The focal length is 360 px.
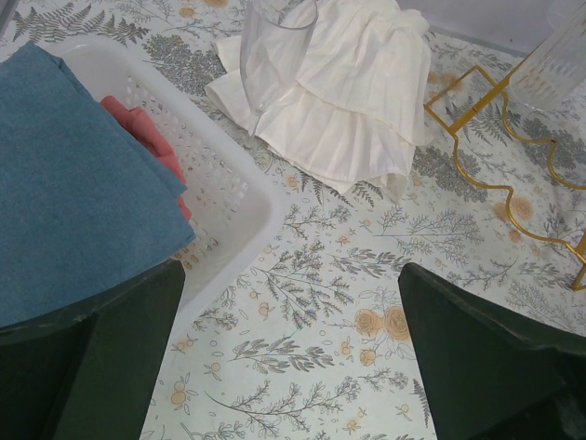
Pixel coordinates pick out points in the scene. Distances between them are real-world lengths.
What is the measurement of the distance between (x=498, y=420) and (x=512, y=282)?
48.0cm

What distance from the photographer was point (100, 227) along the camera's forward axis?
0.299 m

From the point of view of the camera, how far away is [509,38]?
0.704 meters

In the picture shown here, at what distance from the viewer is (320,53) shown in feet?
1.647

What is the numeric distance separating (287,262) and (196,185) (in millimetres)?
132

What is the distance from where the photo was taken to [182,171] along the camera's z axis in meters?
0.370

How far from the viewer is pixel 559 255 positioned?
523mm

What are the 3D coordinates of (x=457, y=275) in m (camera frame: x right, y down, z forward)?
(0.213, 0.073, 0.464)

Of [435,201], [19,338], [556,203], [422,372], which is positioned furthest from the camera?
[556,203]

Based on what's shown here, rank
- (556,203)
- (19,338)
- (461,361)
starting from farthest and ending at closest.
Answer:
1. (556,203)
2. (461,361)
3. (19,338)

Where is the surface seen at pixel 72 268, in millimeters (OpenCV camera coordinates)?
(-185, 41, 302)

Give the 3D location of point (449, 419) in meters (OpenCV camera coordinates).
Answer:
(0.045, 0.057, 0.101)

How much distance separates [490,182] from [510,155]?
77 millimetres

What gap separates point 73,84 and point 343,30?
14.61 inches

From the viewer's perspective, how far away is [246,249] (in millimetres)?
296

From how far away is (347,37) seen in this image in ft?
1.694

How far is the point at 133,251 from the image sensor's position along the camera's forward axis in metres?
0.309

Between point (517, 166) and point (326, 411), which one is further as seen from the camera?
point (517, 166)

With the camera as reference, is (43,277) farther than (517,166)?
No

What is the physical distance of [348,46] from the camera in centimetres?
51.2

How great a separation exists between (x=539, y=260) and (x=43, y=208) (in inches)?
23.59

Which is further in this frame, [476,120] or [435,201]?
[476,120]

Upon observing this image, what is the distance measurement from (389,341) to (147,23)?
1.697 ft
